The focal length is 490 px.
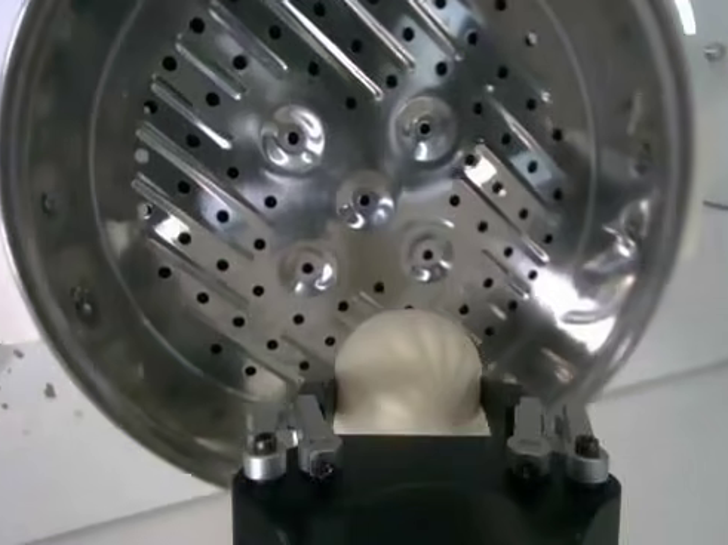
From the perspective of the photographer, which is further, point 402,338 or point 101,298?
point 101,298

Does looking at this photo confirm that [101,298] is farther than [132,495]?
No

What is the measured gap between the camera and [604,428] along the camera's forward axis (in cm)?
50.3

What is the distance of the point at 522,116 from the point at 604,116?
4.5 cm

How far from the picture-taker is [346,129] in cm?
26.4

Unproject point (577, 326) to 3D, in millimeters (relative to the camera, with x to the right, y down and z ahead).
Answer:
(126, 32, 279)

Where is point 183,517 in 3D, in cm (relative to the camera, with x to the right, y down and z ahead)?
(-18.2, 24.8, 49.6)

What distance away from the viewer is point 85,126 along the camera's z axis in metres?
0.233

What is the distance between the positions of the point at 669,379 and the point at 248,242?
52.7 centimetres

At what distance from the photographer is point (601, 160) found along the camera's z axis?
279 millimetres

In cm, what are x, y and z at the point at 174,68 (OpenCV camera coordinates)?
(-9.3, -10.0, 24.3)

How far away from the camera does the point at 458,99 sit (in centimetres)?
26.6

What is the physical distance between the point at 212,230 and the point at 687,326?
1.759ft

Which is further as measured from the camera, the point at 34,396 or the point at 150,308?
the point at 34,396

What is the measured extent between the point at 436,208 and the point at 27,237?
0.199m

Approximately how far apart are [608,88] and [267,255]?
0.684 ft

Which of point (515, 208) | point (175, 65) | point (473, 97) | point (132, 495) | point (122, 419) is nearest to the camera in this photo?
point (122, 419)

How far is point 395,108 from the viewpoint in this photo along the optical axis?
0.864 feet

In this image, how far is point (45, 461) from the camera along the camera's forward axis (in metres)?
0.459

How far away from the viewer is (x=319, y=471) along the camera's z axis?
0.144 m

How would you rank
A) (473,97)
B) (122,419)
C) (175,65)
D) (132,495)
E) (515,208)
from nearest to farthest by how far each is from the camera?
(122,419) < (175,65) < (473,97) < (515,208) < (132,495)

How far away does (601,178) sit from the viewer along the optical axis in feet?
0.924

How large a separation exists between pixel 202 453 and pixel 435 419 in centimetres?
10.9
